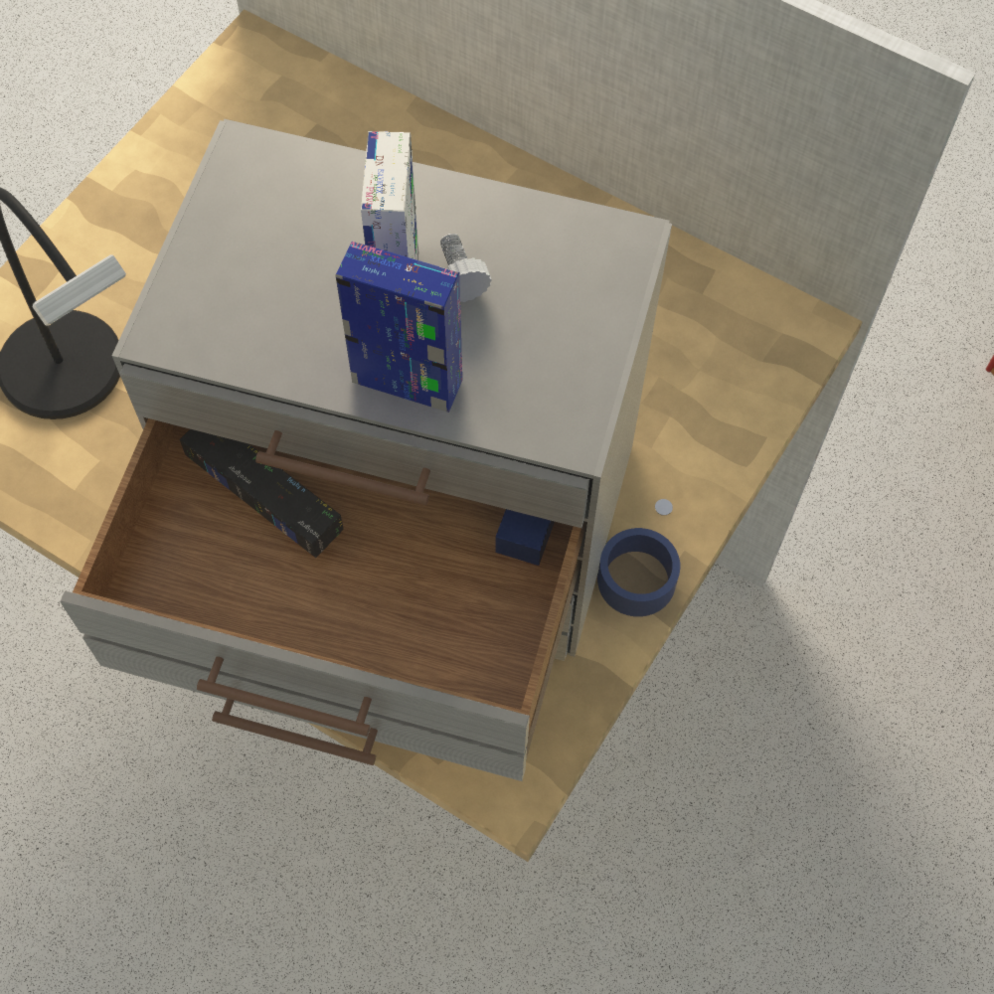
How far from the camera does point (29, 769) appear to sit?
262.9 centimetres

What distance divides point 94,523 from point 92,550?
41.0cm

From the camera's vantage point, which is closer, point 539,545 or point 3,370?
point 539,545

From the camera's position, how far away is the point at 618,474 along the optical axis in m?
1.731

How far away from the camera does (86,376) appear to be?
6.354 feet

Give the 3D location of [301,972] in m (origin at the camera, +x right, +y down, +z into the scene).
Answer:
(-0.318, 0.773, 2.481)

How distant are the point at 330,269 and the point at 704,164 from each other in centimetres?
65.1

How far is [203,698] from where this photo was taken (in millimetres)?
2688

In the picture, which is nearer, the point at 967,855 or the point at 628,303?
the point at 628,303

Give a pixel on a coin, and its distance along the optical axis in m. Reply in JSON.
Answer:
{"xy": [663, 507], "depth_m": 1.876}

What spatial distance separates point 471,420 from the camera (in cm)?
140.3

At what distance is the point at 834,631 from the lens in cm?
275.0

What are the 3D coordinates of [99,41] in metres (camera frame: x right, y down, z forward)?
(-0.874, -1.003, 3.360)

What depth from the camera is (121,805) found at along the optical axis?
102.44 inches

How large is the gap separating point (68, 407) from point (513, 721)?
0.833 meters

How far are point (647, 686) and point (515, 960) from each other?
527mm

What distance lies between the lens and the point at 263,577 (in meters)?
1.527

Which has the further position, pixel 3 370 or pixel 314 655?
pixel 3 370
